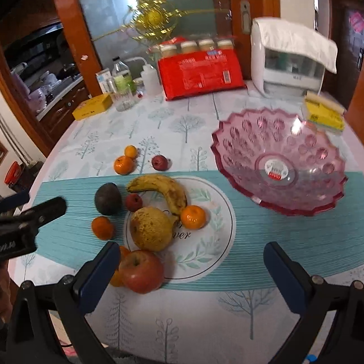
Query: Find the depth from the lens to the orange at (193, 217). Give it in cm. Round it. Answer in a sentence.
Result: The orange at (193, 217) sits 26 centimeters from the camera.
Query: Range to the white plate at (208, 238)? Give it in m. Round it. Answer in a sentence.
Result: From the viewpoint of this photo, the white plate at (208, 238) is 0.27 meters away.
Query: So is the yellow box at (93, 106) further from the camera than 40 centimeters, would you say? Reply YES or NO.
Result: YES.
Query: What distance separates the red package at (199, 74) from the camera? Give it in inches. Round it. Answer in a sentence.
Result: The range from the camera to the red package at (199, 74) is 19 inches.
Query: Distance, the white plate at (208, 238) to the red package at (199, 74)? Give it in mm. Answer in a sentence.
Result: Measured in 3D, the distance from the white plate at (208, 238) to the red package at (199, 74) is 503 millimeters.
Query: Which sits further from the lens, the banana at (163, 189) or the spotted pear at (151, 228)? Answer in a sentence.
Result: In this photo, of the spotted pear at (151, 228) and the banana at (163, 189), the more distant one is the banana.
